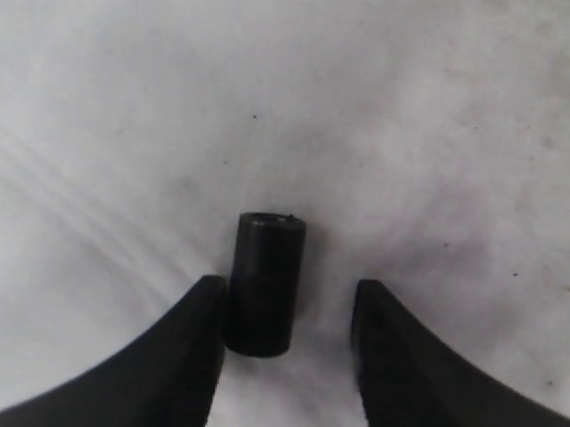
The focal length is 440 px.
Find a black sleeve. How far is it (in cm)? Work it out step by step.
Location: (264, 282)
Endpoints: (230, 280), (297, 289)
Span in the image = sqrt((297 - 230)^2 + (289 - 280)^2) = 68 px
True span: about 1.7 cm
Depth = focal length * true span / span in the image = 440 * 1.7 / 68 = 11.0 cm
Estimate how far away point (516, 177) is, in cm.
11.5
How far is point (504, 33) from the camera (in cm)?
11.2
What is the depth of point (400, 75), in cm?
11.3
